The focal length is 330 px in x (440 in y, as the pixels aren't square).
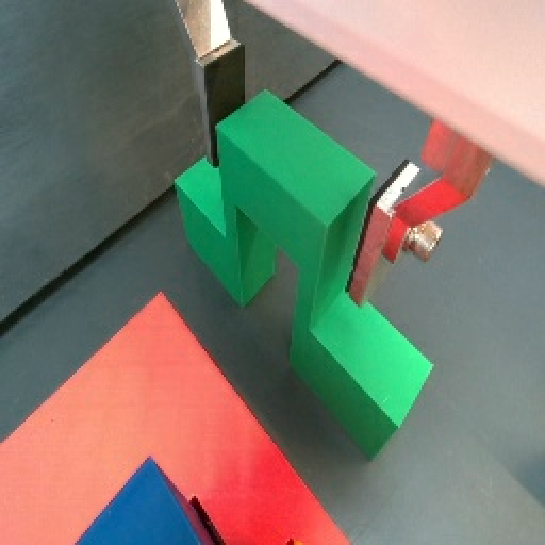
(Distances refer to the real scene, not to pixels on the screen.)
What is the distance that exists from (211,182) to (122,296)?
0.276 feet

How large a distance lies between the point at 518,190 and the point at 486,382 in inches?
5.67

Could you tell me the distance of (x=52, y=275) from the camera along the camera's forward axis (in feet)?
0.704

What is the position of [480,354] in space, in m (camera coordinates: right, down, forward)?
(0.132, 0.037, 0.204)

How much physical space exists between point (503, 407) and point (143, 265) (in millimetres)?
235

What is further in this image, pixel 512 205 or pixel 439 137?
pixel 512 205

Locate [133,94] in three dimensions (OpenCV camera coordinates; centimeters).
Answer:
(-9.5, -9.7, 23.6)

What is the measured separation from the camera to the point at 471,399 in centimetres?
19.2

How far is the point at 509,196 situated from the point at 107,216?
30.9 centimetres

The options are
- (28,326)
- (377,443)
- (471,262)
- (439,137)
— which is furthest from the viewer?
(471,262)

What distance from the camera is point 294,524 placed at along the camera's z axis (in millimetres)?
116

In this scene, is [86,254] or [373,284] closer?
[373,284]

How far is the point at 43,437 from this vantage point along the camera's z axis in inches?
4.98

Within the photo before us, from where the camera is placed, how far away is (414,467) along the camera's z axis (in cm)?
17.5

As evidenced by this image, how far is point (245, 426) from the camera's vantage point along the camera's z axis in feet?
0.428

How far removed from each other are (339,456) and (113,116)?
220mm

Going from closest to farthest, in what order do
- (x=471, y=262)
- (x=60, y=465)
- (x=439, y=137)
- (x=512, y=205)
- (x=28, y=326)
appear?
(x=439, y=137), (x=60, y=465), (x=28, y=326), (x=471, y=262), (x=512, y=205)

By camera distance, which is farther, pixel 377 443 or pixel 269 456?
pixel 377 443

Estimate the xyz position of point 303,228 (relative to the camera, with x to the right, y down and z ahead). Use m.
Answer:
(0.014, -0.013, 0.127)

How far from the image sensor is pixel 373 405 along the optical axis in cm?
14.8

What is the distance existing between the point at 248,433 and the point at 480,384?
0.150 m

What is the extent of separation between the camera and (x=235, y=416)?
0.132 metres

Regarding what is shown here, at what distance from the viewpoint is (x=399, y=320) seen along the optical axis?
0.704 feet
